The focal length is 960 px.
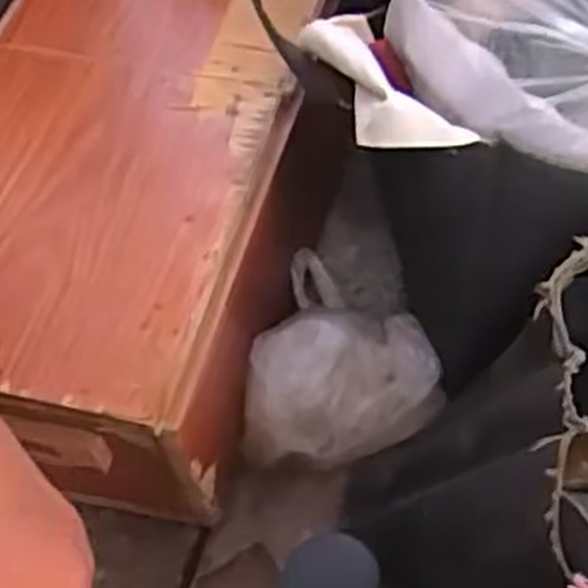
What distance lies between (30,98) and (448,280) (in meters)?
0.338

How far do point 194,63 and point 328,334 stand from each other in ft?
0.735

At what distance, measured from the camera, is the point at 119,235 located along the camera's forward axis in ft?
2.097

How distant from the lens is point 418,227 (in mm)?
701

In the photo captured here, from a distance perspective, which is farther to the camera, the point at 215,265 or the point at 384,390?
the point at 384,390

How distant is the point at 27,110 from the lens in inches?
28.72

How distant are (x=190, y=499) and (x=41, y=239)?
7.85 inches

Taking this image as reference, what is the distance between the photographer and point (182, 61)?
0.740 m

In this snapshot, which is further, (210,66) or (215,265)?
(210,66)

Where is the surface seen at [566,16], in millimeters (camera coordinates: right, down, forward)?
(162, -164, 578)

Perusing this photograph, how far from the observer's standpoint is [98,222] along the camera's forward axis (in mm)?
647

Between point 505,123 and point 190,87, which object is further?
point 190,87

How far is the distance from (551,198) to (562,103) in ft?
0.202

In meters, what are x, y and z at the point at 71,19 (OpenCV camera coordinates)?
(-0.171, -0.212, 0.782)

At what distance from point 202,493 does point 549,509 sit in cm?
27.1

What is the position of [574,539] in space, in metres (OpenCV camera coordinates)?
(0.138, 0.121, 0.456)

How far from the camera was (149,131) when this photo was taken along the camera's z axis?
70.1 centimetres

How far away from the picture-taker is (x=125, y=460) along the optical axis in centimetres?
63.2

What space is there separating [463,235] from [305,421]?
0.568 feet

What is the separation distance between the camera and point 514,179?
0.613m

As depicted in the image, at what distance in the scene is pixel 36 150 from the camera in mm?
702
